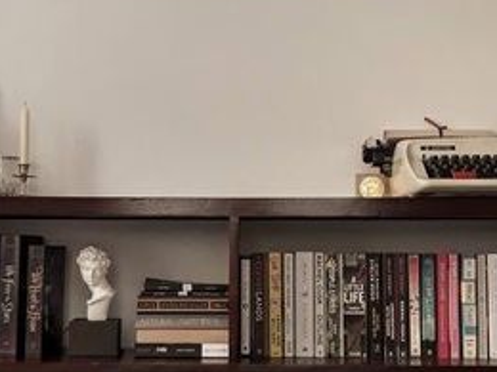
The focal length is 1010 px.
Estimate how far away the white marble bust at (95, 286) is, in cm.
222.7
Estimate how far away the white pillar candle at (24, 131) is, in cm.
230.7
